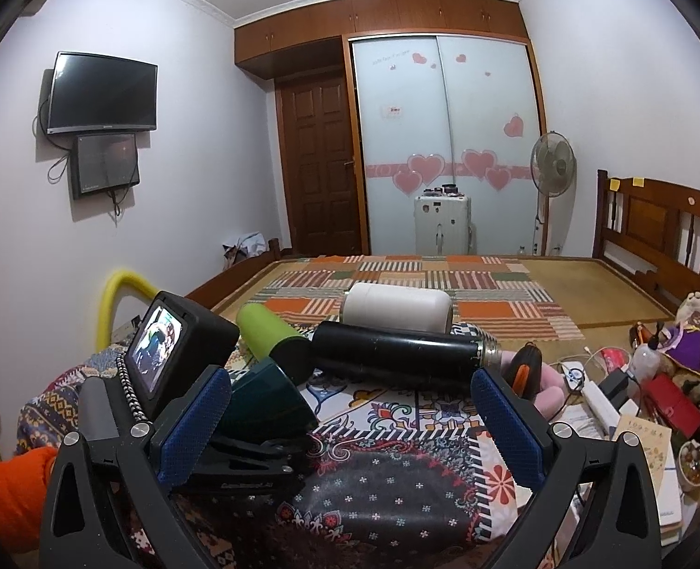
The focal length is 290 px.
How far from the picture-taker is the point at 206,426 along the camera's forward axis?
85 millimetres

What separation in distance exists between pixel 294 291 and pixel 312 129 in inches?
86.56

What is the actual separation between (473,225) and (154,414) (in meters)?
2.29

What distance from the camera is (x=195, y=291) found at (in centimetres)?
92.6

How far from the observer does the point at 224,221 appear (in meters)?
2.03

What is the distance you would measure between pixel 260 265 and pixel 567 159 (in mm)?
1934

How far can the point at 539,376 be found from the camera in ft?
1.42

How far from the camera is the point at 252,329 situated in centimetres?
36.3

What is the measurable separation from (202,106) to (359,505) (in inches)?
91.53

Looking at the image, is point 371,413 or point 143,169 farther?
point 143,169

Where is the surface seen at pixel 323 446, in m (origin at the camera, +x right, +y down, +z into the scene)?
(-0.024, 0.146, 0.229)

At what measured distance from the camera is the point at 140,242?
123.2cm

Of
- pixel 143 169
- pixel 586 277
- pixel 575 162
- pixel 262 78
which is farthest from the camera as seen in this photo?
pixel 262 78

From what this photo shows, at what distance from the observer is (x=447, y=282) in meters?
1.07

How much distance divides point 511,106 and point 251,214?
239.8cm

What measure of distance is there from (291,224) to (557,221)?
2.57 metres

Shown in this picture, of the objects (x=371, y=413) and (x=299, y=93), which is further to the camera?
(x=299, y=93)

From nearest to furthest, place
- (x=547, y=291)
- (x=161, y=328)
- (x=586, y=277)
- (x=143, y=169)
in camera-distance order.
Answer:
(x=161, y=328) < (x=547, y=291) < (x=586, y=277) < (x=143, y=169)

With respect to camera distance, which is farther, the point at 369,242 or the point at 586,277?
the point at 369,242

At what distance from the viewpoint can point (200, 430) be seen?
0.08 metres

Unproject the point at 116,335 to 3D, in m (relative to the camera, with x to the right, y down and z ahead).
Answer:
(-1.164, 0.247, 1.062)

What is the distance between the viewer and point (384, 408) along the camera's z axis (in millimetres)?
276

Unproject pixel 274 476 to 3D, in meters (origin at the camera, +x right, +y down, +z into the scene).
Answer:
(-0.046, 0.116, 0.141)
